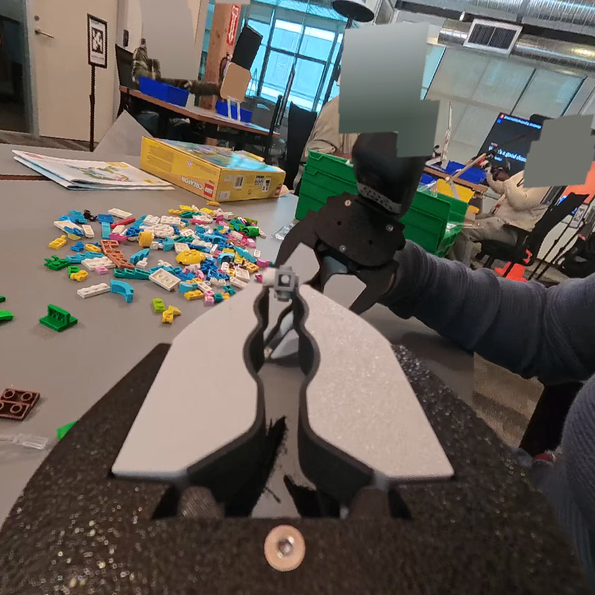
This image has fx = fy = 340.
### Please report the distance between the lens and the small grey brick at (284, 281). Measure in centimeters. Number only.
13.6

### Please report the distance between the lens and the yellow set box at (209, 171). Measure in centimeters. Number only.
60.7

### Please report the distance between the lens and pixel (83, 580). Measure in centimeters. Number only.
4.3

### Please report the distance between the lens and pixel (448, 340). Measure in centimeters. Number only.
41.3

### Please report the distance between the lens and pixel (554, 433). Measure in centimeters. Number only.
53.7

